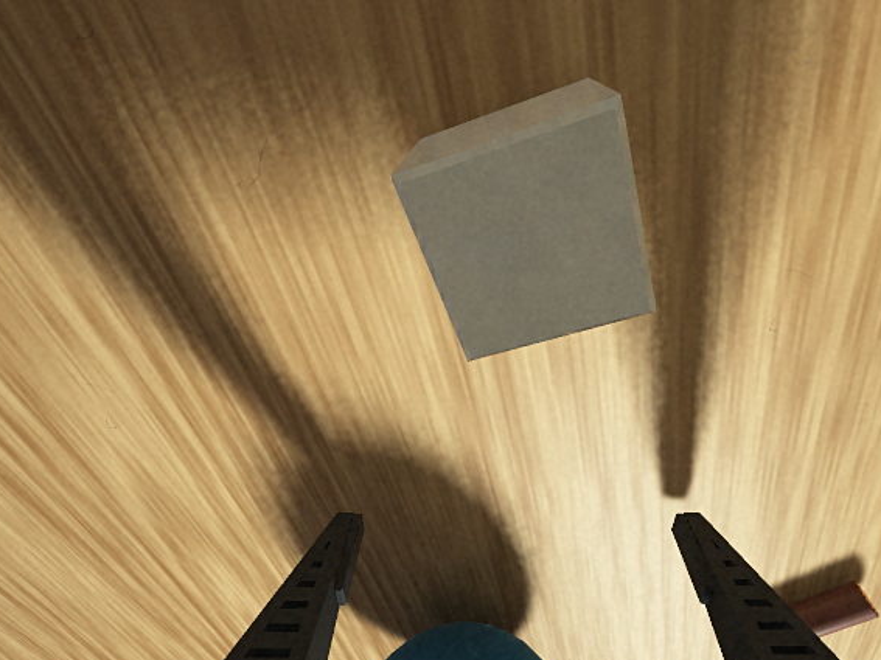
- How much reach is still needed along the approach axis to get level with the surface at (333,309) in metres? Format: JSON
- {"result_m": 0.007}
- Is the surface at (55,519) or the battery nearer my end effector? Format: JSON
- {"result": "battery"}
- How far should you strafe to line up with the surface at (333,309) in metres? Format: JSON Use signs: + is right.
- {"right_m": -0.040}
